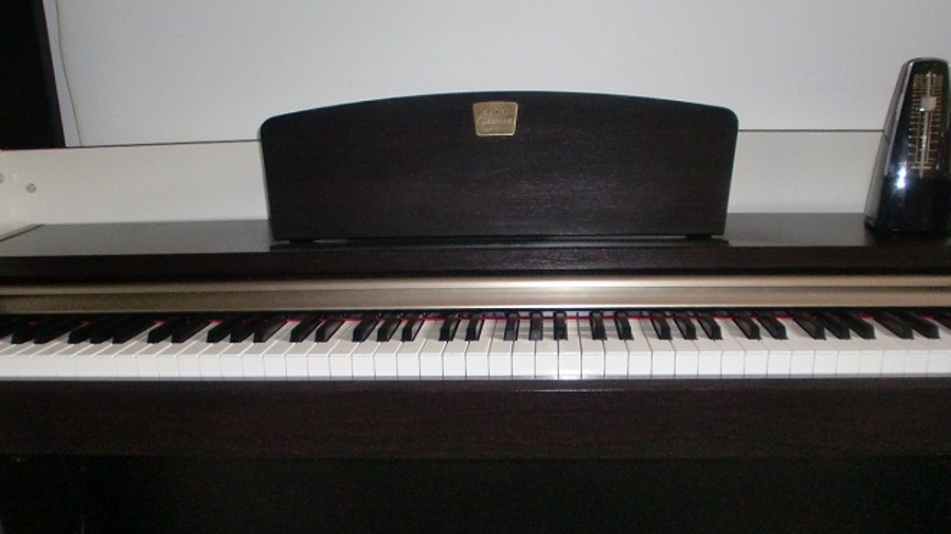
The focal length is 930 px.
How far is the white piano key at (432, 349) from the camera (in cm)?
102.3
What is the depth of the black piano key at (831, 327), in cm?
101.9
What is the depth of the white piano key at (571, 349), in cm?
101.2
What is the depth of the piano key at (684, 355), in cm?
100.5
